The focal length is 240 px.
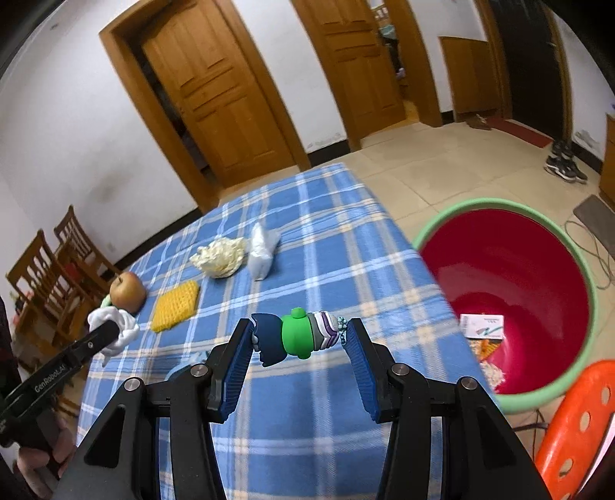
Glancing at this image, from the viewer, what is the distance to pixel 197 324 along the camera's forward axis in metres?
0.255

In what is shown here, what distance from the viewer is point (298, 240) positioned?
0.292 meters

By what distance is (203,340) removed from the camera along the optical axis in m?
0.235

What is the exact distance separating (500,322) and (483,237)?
0.186m

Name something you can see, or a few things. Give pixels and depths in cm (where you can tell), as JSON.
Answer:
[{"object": "small toy", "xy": [298, 337], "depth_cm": 11.3}, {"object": "red bin", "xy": [507, 292]}]

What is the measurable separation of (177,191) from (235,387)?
2016 mm

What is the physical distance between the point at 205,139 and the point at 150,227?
3.127 ft

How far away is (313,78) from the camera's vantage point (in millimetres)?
1328

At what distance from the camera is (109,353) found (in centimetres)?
16.4

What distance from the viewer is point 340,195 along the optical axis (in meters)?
0.323

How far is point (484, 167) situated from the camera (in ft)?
3.523

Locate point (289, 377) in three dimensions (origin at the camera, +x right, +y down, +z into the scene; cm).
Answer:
(-1.1, 9.2, 17.6)

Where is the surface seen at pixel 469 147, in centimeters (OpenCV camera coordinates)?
(123.7, -85.6, 127.4)

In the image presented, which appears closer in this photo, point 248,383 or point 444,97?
point 248,383

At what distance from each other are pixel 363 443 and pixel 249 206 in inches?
14.80

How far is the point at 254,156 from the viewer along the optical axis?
6.372ft

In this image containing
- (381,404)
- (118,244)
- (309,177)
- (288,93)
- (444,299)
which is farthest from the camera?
(118,244)

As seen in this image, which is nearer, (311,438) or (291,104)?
(311,438)
